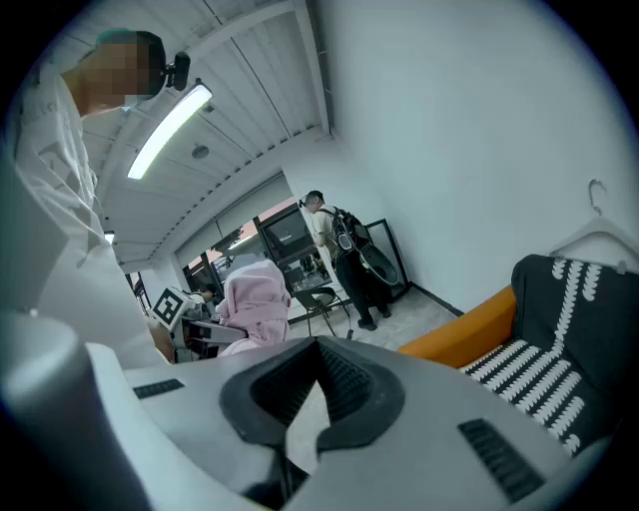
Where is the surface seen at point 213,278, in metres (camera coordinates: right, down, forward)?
(-2.263, 0.491, 2.789)

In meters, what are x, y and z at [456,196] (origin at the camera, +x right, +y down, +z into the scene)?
(0.800, -0.350, 0.675)

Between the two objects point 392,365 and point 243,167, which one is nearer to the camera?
point 392,365

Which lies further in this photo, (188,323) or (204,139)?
(204,139)

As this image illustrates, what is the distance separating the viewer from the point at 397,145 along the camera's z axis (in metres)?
0.958

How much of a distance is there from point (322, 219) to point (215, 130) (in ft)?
5.821

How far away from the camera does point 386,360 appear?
0.239 ft

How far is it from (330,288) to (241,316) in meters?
1.590

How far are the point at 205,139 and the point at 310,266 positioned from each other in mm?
2396

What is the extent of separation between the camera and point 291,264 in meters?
2.547

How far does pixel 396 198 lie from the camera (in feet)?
4.582

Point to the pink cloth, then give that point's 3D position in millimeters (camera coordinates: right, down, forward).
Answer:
[255,298], at (-115, 76, 248)

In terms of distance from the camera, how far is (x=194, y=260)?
276.6cm

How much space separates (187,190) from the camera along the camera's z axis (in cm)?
191.8

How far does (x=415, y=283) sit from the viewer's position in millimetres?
1744

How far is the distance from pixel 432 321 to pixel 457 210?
39.39 inches

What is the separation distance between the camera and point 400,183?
1.202m

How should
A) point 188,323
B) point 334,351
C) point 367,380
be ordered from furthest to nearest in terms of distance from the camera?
point 188,323 > point 334,351 > point 367,380
